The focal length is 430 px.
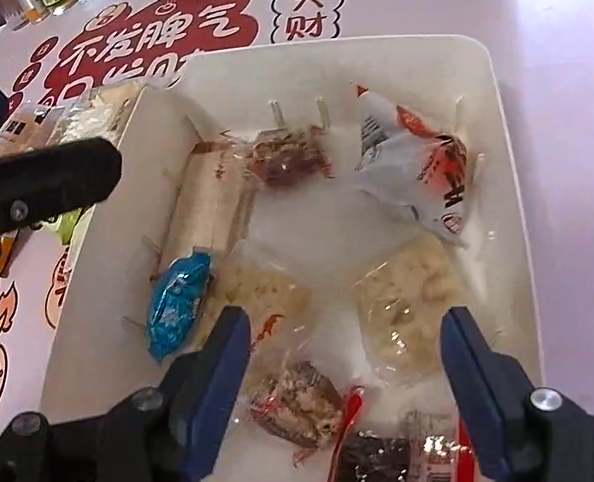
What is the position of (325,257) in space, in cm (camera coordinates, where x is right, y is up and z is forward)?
(1.9, -1.1, 29.1)

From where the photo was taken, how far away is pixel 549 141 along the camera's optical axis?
29.7cm

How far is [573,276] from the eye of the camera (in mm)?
246

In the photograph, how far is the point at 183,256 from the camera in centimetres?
30.0

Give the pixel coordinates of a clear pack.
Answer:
[378, 466]

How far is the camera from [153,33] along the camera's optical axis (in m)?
0.49

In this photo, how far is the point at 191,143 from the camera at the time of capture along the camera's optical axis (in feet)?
1.14

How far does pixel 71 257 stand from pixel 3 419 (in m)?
0.16

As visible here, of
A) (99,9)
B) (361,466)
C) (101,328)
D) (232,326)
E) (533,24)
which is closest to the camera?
(232,326)

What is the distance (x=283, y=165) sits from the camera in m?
0.31

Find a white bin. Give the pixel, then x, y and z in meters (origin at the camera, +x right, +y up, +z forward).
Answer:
(506, 174), at (0.109, 0.034, 0.205)

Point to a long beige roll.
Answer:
(210,205)

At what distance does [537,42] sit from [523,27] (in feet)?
0.09

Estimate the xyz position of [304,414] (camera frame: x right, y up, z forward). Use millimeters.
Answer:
(2, -94, 220)

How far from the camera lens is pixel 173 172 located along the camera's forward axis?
0.33 meters

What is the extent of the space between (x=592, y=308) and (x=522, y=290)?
0.363 ft

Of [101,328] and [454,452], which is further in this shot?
[101,328]

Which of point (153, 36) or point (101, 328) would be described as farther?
point (153, 36)

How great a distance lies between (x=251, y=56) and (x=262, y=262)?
14.7 centimetres

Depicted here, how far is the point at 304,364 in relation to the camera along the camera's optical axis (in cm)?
23.0

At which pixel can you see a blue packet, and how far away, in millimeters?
(178, 304), 258 millimeters

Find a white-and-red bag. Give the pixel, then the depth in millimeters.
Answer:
(413, 170), 247 millimeters
